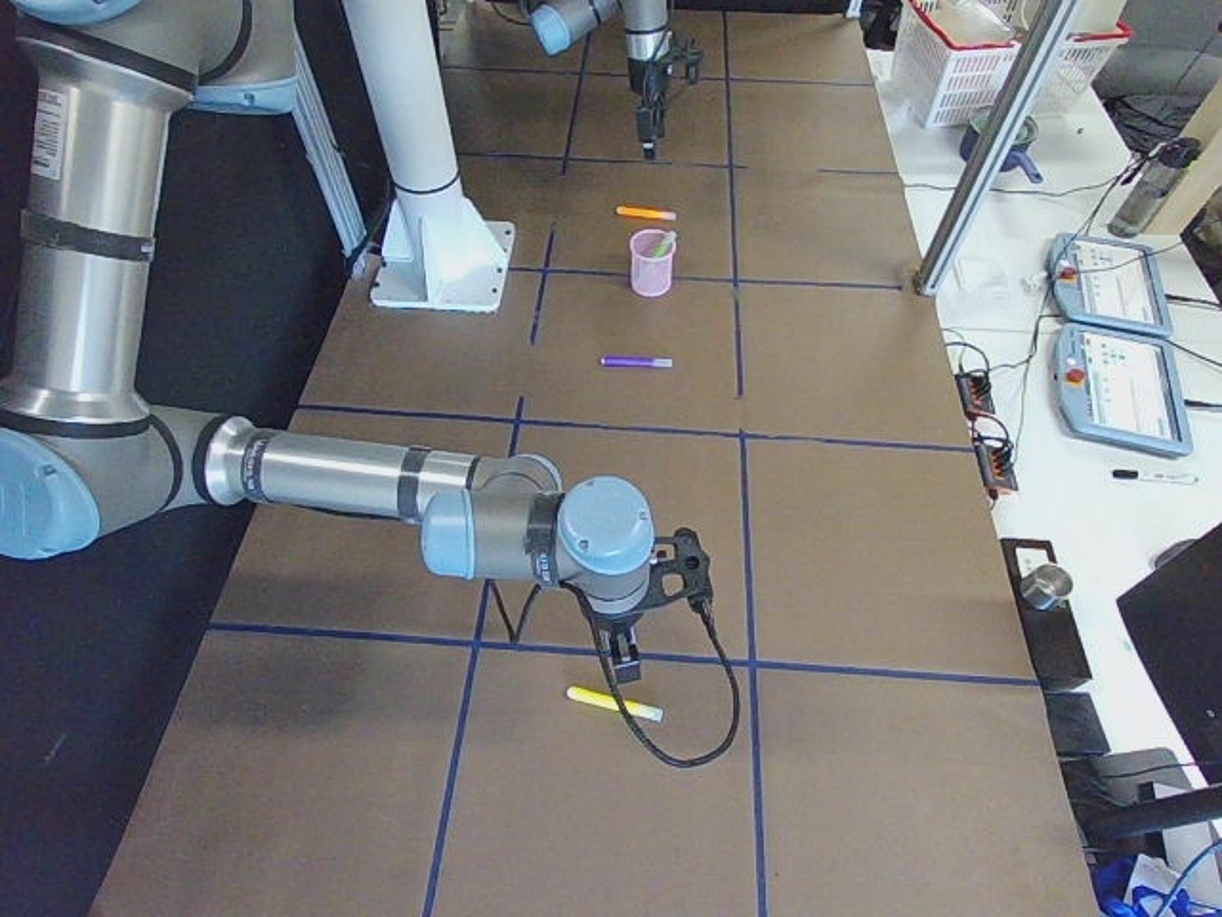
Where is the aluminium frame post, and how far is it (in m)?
(972, 203), 1.246 m
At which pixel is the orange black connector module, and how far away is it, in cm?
(974, 388), 138.6 cm
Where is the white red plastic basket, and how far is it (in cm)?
(951, 62), 181.2 cm
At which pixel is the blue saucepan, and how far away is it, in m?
(1020, 159), 1.764 m
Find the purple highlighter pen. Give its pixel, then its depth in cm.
(642, 362), 133.0 cm
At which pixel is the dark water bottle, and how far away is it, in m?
(1169, 157), 1.572 m
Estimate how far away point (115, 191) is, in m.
0.556
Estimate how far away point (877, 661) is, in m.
1.009
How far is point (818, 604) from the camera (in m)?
1.059
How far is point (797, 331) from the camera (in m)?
1.389
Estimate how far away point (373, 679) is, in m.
0.996
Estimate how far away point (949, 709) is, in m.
0.972
